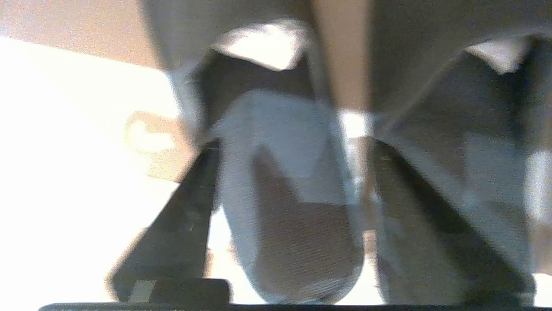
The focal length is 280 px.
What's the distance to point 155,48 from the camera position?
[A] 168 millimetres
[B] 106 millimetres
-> [A]
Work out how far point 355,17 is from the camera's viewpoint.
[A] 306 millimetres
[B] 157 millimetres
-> [B]
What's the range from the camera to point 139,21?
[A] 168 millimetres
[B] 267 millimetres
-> [A]
